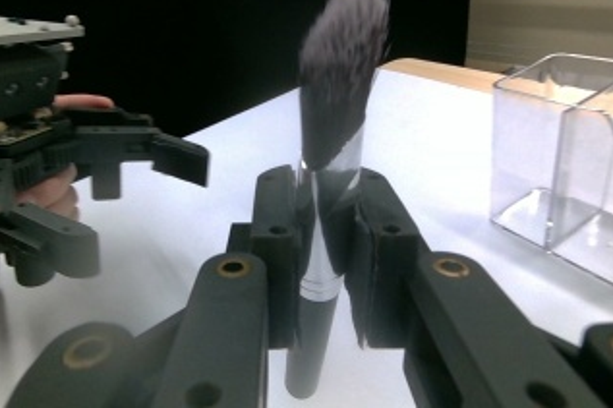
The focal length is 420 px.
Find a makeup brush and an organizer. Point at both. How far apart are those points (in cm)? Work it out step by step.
Makeup brush: pixel (335, 136), depth ~ 7.5 cm
Organizer: pixel (590, 184), depth ~ 21.0 cm
Offset across the image ~ 14.7 cm
Depth offset = 21.0 - 7.5 = 13.5 cm
Distance = sqrt(offset across the image**2 + depth offset**2) = sqrt(14.7**2 + 13.5**2) = 20.0 cm
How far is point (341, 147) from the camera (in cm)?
7.6
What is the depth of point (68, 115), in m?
0.25
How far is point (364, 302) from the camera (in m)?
0.08
